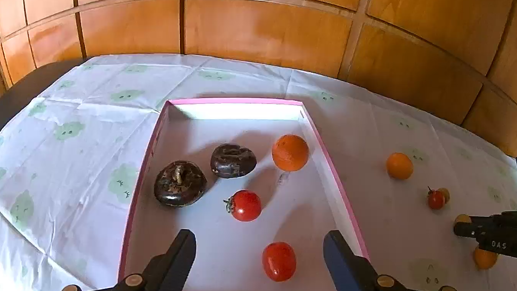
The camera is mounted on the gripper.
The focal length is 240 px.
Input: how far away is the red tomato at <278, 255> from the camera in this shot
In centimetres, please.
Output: approx. 17 cm
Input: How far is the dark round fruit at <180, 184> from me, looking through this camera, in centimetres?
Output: approx. 20 cm
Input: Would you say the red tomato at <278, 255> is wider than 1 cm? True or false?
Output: true
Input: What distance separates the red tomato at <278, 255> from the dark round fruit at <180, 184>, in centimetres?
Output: approx. 10 cm
